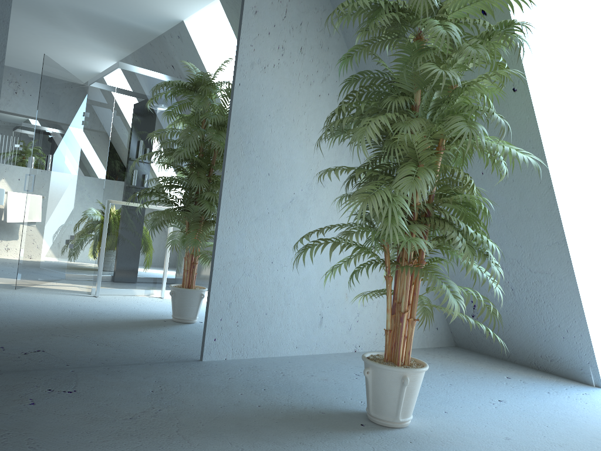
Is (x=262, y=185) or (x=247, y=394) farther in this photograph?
(x=262, y=185)

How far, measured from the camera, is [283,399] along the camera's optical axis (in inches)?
93.0

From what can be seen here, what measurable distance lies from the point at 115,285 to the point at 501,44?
204 cm

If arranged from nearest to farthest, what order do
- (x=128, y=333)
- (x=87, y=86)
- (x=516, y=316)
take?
(x=87, y=86) < (x=128, y=333) < (x=516, y=316)

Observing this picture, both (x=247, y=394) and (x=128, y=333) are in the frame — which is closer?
(x=247, y=394)

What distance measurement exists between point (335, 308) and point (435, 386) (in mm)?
817

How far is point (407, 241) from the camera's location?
2090mm

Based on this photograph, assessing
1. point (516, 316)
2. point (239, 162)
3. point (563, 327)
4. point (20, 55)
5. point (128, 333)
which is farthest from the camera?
point (516, 316)

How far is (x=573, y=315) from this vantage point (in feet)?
10.3

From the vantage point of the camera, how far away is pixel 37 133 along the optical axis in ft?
7.62

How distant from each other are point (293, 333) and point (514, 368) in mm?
1593

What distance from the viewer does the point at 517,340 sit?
3628 mm

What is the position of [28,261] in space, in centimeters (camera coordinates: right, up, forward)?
(-122, -16, 233)

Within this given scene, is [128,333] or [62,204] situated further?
[128,333]

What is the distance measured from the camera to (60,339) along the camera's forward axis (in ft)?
7.96

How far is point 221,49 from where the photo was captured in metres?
2.83

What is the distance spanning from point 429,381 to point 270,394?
1039 millimetres

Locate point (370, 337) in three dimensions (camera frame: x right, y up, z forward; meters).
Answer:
(0.48, -0.78, 3.60)

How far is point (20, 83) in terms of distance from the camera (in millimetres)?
2273

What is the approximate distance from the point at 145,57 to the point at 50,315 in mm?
1321

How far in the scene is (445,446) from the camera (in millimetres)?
2013

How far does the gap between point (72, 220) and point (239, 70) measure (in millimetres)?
1201

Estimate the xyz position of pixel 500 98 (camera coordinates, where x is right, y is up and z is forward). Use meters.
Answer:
(1.05, 0.67, 2.74)
